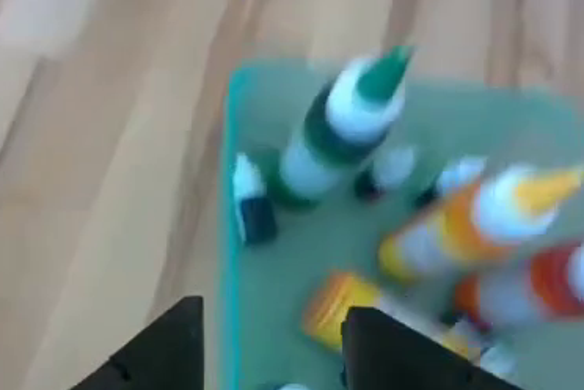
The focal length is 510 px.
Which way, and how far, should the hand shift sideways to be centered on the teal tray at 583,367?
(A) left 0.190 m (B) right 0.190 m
B
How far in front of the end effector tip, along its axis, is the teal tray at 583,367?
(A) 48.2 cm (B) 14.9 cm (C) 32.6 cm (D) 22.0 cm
B
